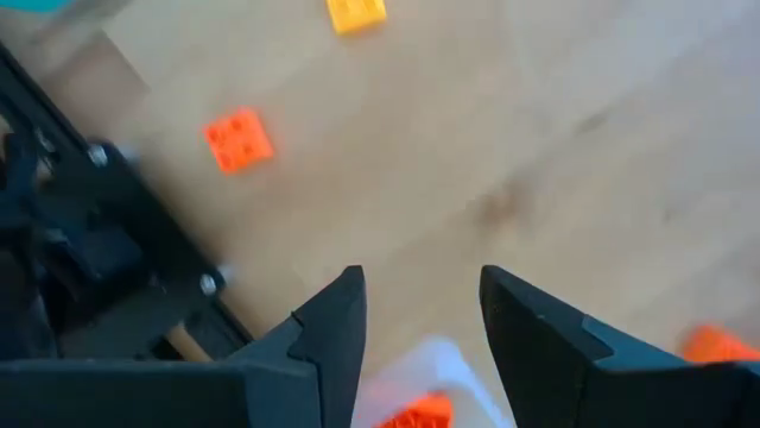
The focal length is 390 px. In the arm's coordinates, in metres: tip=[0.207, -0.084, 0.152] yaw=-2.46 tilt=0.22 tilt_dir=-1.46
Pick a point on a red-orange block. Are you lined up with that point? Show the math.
Red-orange block: at (235, 136)
Spot straight below the gripper: (369, 208)
Gap right in the image ≈ -0.086 m
Gap up in the image ≈ 0.049 m
Image right, in the arm's axes = (cos(yaw), sin(yaw)) = (cos(-2.46), sin(-2.46)) = (-0.777, -0.630)
Image up, in the arm's axes = (-sin(yaw), cos(yaw)) = (0.630, -0.777)
Move = gap right · image right + gap up · image up = -0.086 · (-0.777, -0.630) + 0.049 · (0.630, -0.777) = (0.098, 0.016) m
Goal = tip + move = (0.207, -0.084) + (0.098, 0.016) = (0.305, -0.068) m
Distance to move = √(0.098² + 0.016²) = 0.099 m
Lined up (within 0.02 m)? 0.099 ≥ 0.02, so no
